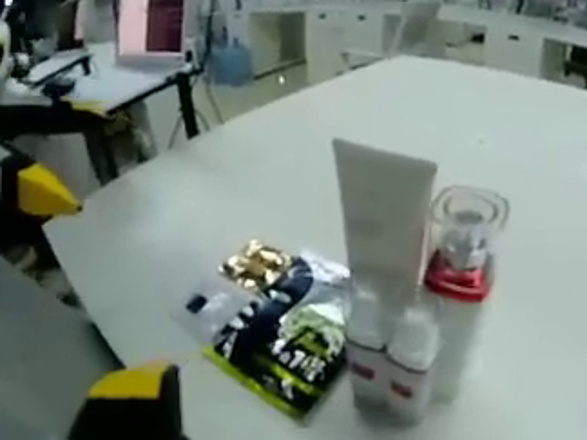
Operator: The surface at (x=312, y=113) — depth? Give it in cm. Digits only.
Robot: 76.6
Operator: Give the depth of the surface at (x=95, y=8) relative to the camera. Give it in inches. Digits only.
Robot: 150.4
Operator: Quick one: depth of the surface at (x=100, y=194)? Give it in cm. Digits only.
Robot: 60.1
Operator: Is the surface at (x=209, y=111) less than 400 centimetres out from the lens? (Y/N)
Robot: Y
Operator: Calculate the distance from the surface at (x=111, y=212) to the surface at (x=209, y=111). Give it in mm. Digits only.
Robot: 2744
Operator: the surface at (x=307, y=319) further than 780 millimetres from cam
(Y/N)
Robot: N
